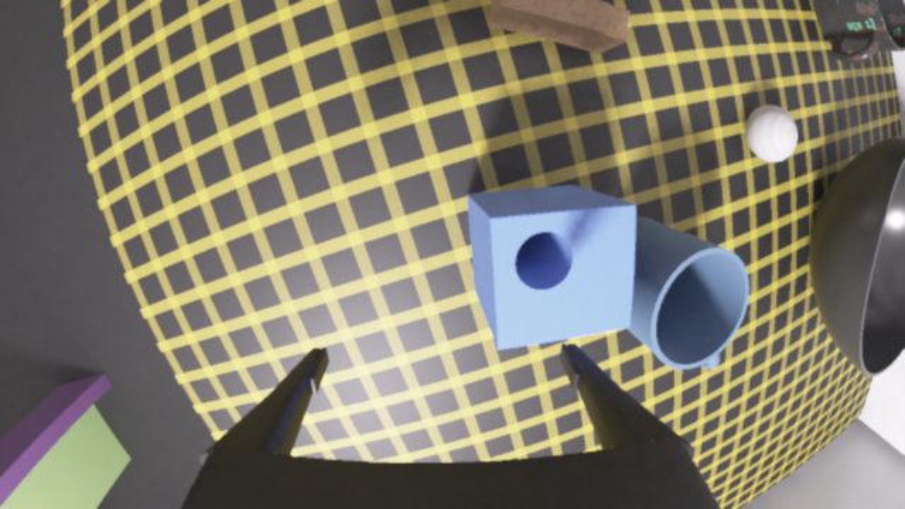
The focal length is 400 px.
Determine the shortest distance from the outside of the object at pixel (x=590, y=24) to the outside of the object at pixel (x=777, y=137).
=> 12.6 centimeters
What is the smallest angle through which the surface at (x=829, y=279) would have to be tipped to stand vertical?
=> 23°
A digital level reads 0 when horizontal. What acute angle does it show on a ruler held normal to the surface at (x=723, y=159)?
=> 90°
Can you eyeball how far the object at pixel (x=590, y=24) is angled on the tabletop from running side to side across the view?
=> 9°
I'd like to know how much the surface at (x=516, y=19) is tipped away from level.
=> 90°
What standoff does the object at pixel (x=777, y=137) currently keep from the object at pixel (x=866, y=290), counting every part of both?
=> 6.8 centimeters
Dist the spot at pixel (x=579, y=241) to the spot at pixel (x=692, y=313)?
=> 12.3 centimeters
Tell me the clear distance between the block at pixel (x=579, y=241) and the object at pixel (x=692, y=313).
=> 1.0 centimeters
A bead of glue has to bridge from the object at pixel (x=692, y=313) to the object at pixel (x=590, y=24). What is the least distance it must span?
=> 11.0 centimeters
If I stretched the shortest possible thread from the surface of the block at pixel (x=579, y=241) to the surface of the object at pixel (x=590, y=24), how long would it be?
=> 8.7 centimeters
